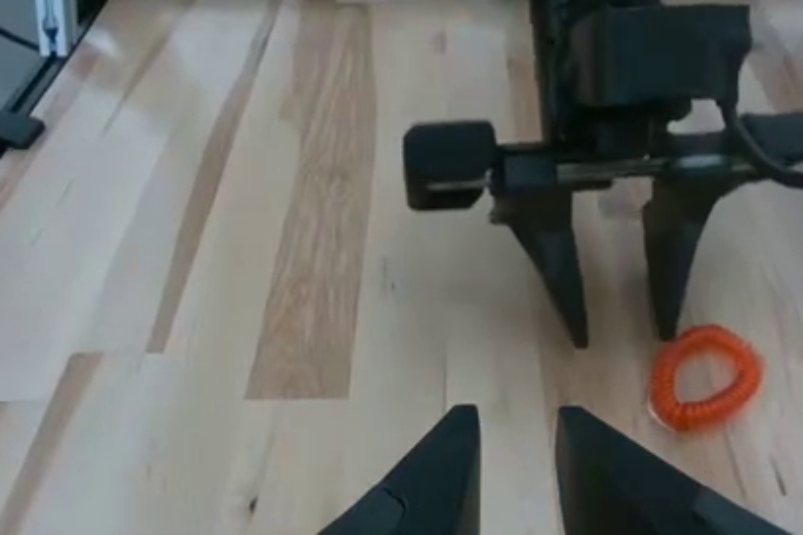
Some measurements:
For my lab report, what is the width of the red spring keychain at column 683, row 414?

4.1 centimeters

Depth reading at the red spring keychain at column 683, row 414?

27.1 centimeters

